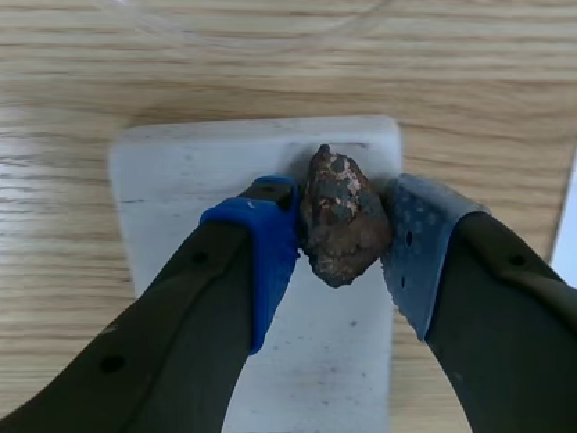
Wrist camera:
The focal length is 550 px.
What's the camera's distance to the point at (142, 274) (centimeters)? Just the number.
12.1

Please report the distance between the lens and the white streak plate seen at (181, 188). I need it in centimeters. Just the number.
11.1

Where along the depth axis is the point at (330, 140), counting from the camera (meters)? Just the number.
0.113

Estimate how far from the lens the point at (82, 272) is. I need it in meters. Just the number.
0.138

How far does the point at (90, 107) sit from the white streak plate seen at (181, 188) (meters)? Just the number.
0.028

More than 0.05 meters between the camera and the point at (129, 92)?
Yep

